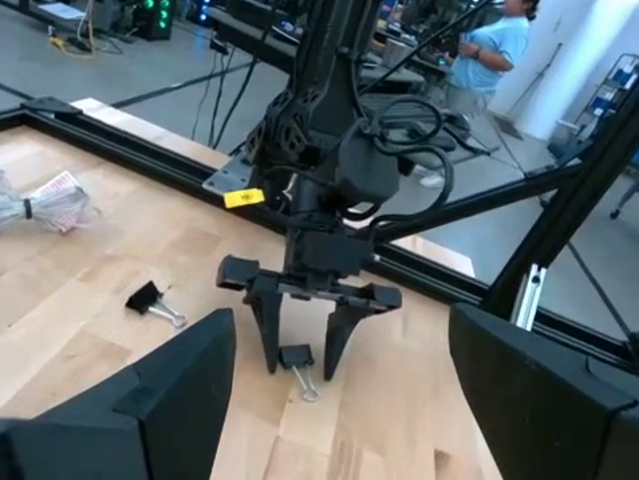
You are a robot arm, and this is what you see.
(1) how far past pixel <145, 368> is pixel <544, 271>, depth-wise
I need it in mm. Number only.
Solution: 490
(2) Quick one: pixel <403, 409> or pixel <484, 244>, which is farther out from the camera?
Solution: pixel <484, 244>
(3) How far are pixel <145, 368> and pixel <288, 51> from each other (mm)? Number only.
Solution: 1116
(4) Work out how far pixel <484, 244> is from pixel <421, 287>. I need it in mm. Number only.
Solution: 2610
(5) Looking at this photo, what's the depth of pixel <288, 51> (mm)? Number only.
Solution: 1074
(6) Which of pixel <421, 287> and pixel <441, 360> is the camera farther from?
Solution: pixel <421, 287>
